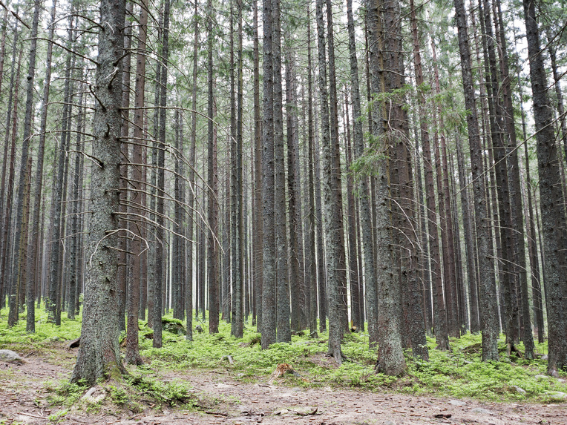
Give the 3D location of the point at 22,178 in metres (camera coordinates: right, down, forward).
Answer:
(-11.00, -1.44, 16.34)

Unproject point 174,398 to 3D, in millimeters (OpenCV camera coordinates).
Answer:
(-1747, 2985, 6310)

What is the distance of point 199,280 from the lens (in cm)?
3434

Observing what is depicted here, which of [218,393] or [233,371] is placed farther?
[233,371]

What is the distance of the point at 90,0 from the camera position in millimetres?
12058

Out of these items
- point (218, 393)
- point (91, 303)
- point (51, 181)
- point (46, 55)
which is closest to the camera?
point (91, 303)

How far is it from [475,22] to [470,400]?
16.9m

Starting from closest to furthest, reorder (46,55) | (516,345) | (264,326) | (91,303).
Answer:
1. (91,303)
2. (264,326)
3. (516,345)
4. (46,55)

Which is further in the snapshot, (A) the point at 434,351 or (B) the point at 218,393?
(A) the point at 434,351

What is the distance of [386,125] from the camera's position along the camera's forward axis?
961 centimetres

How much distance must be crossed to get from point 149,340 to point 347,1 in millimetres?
14814

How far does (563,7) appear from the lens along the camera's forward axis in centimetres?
1499

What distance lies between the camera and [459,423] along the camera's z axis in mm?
6078

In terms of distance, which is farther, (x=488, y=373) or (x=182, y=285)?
(x=182, y=285)

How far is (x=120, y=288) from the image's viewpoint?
990cm

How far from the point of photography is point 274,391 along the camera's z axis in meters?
8.23

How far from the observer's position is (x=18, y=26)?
57.2 feet

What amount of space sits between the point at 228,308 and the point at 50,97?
1567 centimetres

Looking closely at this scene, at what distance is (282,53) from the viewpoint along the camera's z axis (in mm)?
16048

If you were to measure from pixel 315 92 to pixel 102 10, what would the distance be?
17.8 m

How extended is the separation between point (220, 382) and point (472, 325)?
2230 cm

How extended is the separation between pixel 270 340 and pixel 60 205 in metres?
13.5

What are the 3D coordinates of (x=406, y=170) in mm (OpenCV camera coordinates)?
(3457, -1171, 11864)
